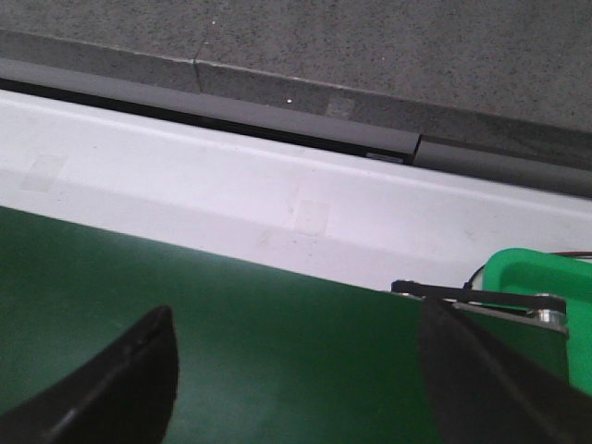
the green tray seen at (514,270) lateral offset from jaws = 7.1 inches to the right
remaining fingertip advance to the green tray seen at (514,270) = 9.7 inches
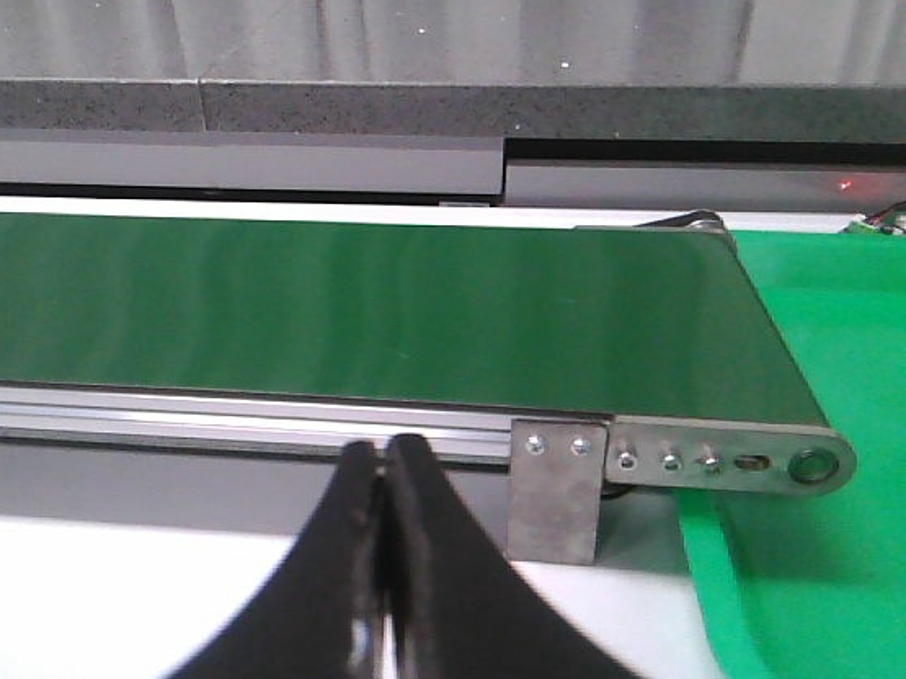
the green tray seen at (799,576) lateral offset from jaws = 6.0 inches to the right
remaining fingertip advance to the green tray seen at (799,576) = 5.8 inches
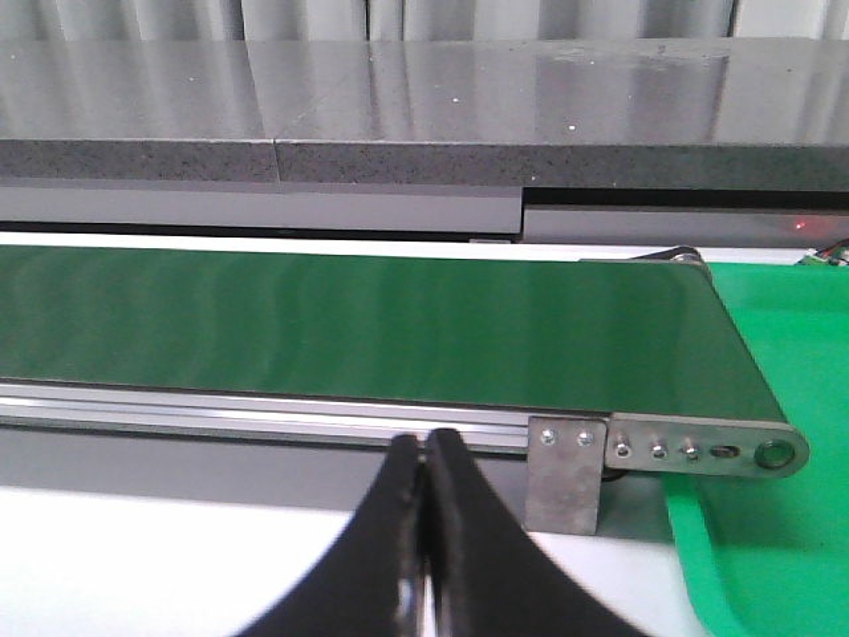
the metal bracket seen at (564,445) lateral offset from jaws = 2.3 inches to the right
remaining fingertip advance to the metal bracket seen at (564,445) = 5.9 inches
